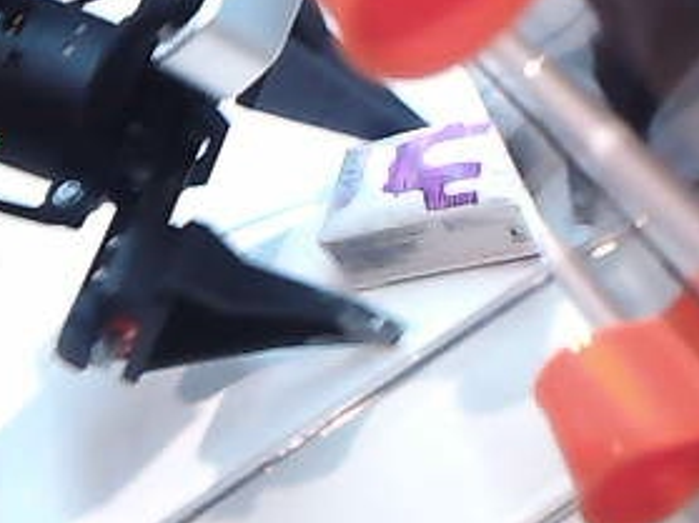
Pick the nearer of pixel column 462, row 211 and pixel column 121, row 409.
Pixel column 462, row 211
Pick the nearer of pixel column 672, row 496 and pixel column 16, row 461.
Pixel column 672, row 496
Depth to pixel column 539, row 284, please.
365 mm
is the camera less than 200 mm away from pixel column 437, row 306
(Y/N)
N
